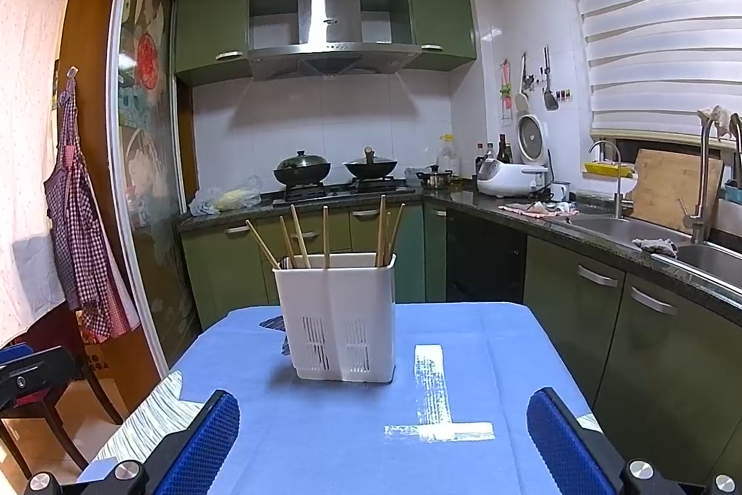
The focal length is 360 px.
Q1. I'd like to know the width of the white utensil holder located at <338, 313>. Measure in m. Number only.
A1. 0.137

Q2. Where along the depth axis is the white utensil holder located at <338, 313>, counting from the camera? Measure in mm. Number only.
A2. 420

